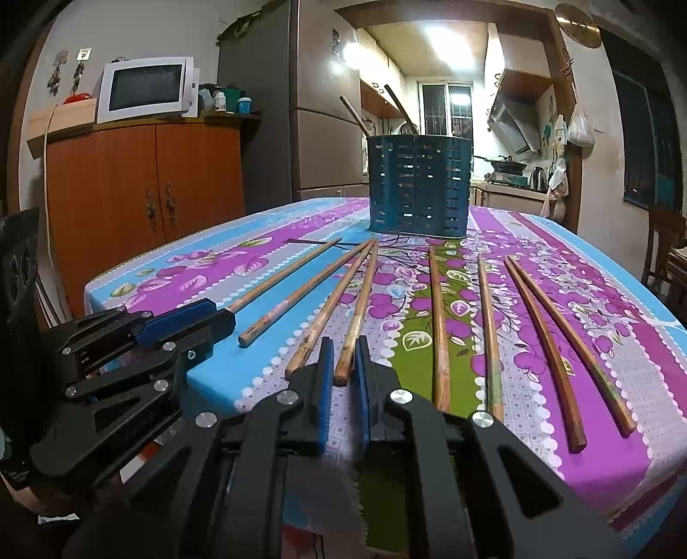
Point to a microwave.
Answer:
[146, 88]

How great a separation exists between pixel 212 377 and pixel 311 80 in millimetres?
1194

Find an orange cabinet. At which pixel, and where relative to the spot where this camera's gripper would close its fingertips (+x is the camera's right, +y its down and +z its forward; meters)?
(142, 189), offset (-0.658, -0.343, 0.497)

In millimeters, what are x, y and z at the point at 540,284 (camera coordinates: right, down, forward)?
(183, 0, 197)

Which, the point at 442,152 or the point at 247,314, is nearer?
the point at 247,314

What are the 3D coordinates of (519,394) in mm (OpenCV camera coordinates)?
(80, 51, 94)

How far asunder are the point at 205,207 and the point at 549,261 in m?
1.044

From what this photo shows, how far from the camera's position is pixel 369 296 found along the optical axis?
0.193m

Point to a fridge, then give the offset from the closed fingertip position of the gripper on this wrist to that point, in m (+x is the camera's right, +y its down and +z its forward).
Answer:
[318,112], offset (-0.116, -0.784, 0.840)

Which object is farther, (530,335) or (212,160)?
(212,160)

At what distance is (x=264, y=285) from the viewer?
0.210m

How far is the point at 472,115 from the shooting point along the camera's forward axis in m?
2.752

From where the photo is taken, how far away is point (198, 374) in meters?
0.116

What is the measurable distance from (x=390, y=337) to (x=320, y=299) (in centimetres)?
6.6

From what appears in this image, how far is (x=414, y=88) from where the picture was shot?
2.832 meters

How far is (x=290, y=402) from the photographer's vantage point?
0.075m

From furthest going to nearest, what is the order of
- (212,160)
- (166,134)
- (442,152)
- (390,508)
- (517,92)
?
(517,92) → (212,160) → (166,134) → (442,152) → (390,508)

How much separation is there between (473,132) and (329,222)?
11.759 feet

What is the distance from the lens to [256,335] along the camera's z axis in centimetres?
14.7

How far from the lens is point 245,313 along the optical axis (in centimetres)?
17.4
